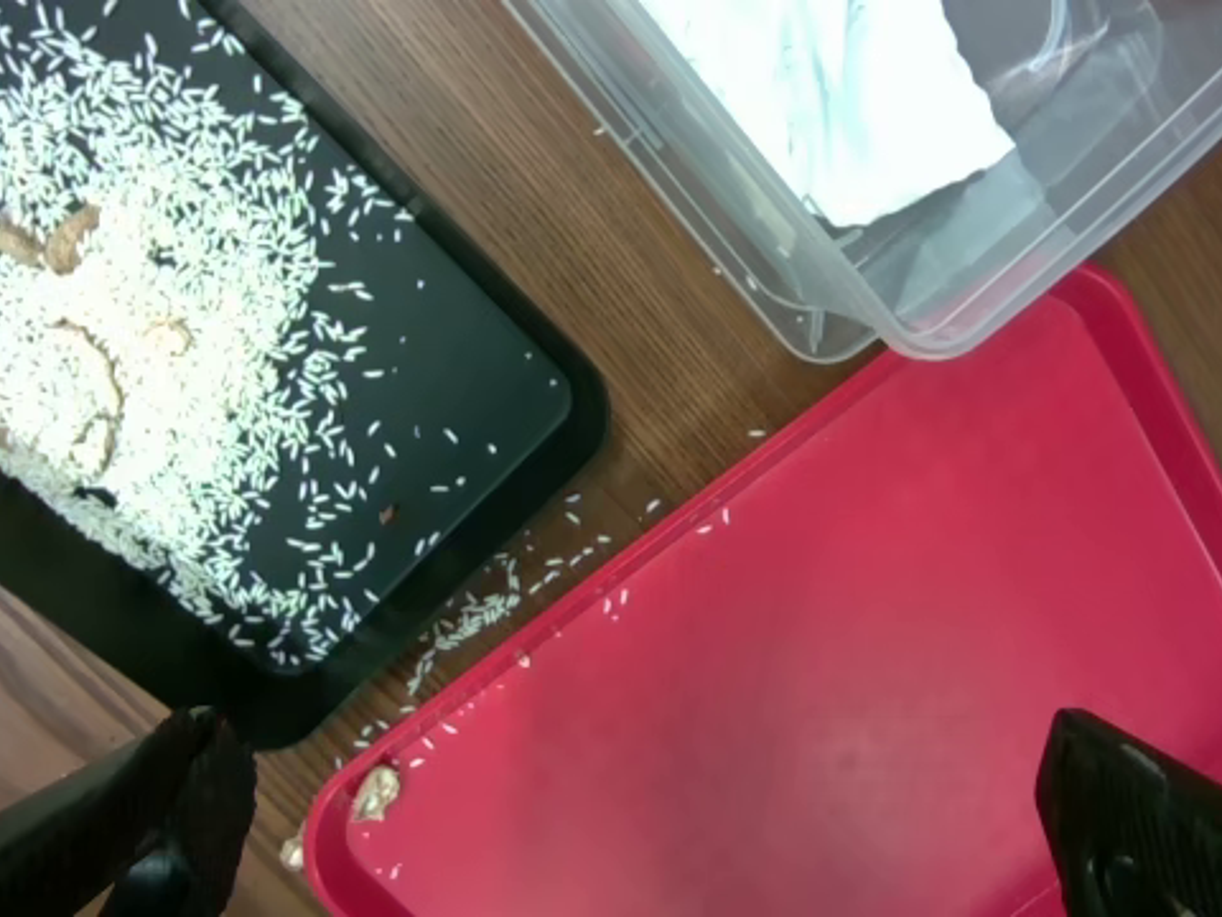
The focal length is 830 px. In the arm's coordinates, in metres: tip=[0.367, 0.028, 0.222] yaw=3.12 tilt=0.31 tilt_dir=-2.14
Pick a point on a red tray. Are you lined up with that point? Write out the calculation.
Red tray: at (925, 640)
Where the gripper would land: (544, 430)
Offset right in the picture ≈ 0.169 m
Offset up in the picture ≈ -0.097 m
Picture right, in the arm's axes = (cos(yaw), sin(yaw)) = (cos(3.12), sin(3.12)) = (-1.000, 0.022)
Picture up, in the arm's axes = (-sin(yaw), cos(yaw)) = (-0.022, -1.000)
Move = offset right * picture right + offset up * picture up = 0.169 * (-1.000, 0.022) + (-0.097) * (-0.022, -1.000) = (-0.167, 0.101) m
Goal = tip + move = (0.367, 0.028) + (-0.167, 0.101) = (0.200, 0.129) m
Length of the move = sqrt((-0.167)^2 + 0.101^2) = 0.195 m
Lined up (within 0.02 m)? 0.195 >= 0.02, so no
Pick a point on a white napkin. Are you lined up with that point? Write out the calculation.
White napkin: at (849, 90)
Where the gripper would land: (544, 430)
Offset right in the picture ≈ 0.109 m
Offset up in the picture ≈ 0.126 m
Picture right, in the arm's axes = (cos(yaw), sin(yaw)) = (cos(3.12), sin(3.12)) = (-1.000, 0.022)
Picture up, in the arm's axes = (-sin(yaw), cos(yaw)) = (-0.022, -1.000)
Move = offset right * picture right + offset up * picture up = 0.109 * (-1.000, 0.022) + 0.126 * (-0.022, -1.000) = (-0.112, -0.124) m
Goal = tip + move = (0.367, 0.028) + (-0.112, -0.124) = (0.255, -0.096) m
Length of the move = sqrt((-0.112)^2 + (-0.124)^2) = 0.167 m
Lined up (within 0.02 m)? 0.167 >= 0.02, so no
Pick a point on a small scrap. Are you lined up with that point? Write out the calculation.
Small scrap: at (370, 790)
Where the gripper would land: (544, 430)
Offset right in the picture ≈ -0.073 m
Offset up in the picture ≈ -0.151 m
Picture right, in the arm's axes = (cos(yaw), sin(yaw)) = (cos(3.12), sin(3.12)) = (-1.000, 0.022)
Picture up, in the arm's axes = (-sin(yaw), cos(yaw)) = (-0.022, -1.000)
Move = offset right * picture right + offset up * picture up = -0.073 * (-1.000, 0.022) + (-0.151) * (-0.022, -1.000) = (0.076, 0.149) m
Goal = tip + move = (0.367, 0.028) + (0.076, 0.149) = (0.443, 0.177) m
Length of the move = sqrt(0.076^2 + 0.149^2) = 0.167 m
Lined up (within 0.02 m)? 0.167 >= 0.02, so no
